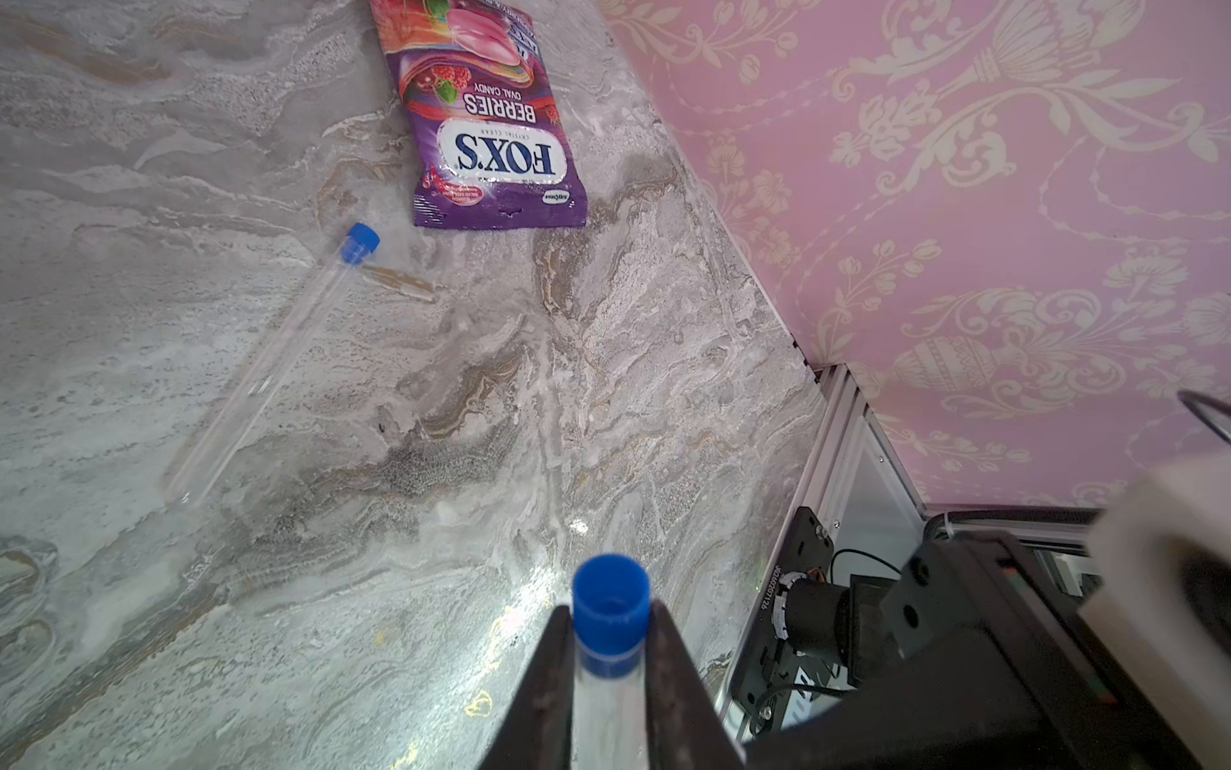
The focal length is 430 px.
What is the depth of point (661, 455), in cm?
37.9
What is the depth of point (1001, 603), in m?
0.111
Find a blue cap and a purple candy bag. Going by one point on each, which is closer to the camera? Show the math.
Blue cap: at (609, 581), depth ≈ 8.7 cm
Purple candy bag: at (459, 49), depth ≈ 27.9 cm
Comparison: 8.7 < 27.9
Closer: blue cap
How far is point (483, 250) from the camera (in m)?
0.309
